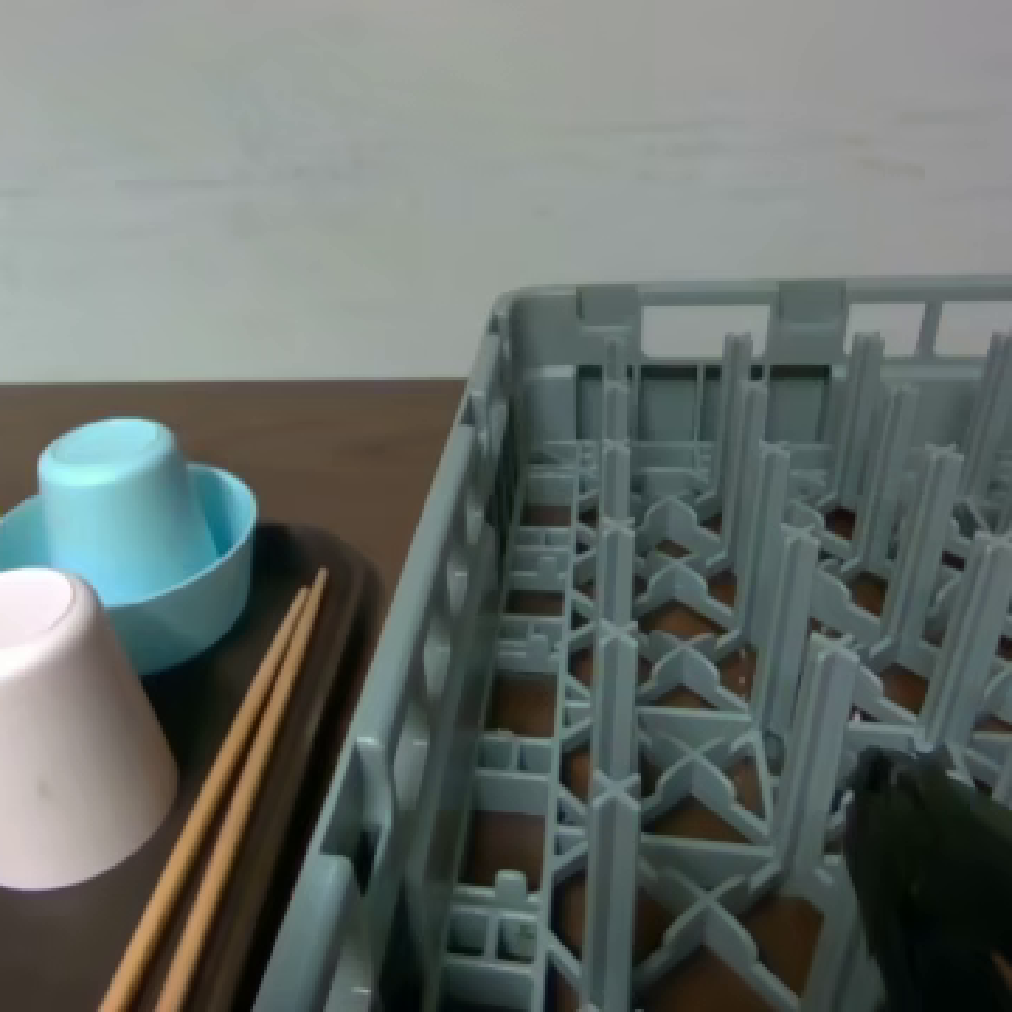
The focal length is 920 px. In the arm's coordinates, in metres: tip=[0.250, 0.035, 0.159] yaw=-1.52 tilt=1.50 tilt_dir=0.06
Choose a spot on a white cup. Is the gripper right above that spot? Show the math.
White cup: at (43, 723)
Spot straight below the gripper: below the picture
Offset right in the picture: about -0.109 m
Offset up in the picture: about 0.134 m
Picture right, in the arm's axes = (cos(yaw), sin(yaw)) = (cos(-1.52), sin(-1.52)) = (0.051, -0.999)
Picture up, in the arm's axes = (-sin(yaw), cos(yaw)) = (0.999, 0.051)
Move = offset right * picture right + offset up * picture up = -0.109 * (0.051, -0.999) + 0.134 * (0.999, 0.051) = (0.128, 0.116) m
Target = tip + move = (0.250, 0.035) + (0.128, 0.116) = (0.378, 0.151) m
Distance to move = sqrt(0.128^2 + 0.116^2) = 0.173 m
Lined up (within 0.02 m)? 0.173 >= 0.02, so no
